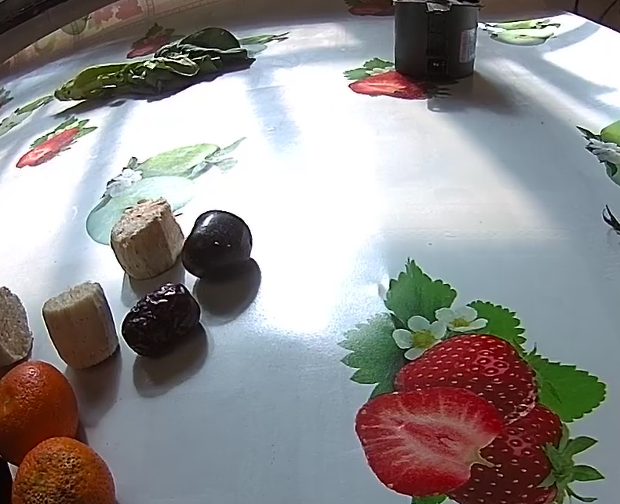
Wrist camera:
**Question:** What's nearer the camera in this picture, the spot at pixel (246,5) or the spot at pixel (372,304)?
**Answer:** The spot at pixel (372,304)

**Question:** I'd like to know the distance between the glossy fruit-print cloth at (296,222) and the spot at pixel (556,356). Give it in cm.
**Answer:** 11.3cm

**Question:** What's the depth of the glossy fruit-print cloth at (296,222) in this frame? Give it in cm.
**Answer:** 19.9cm

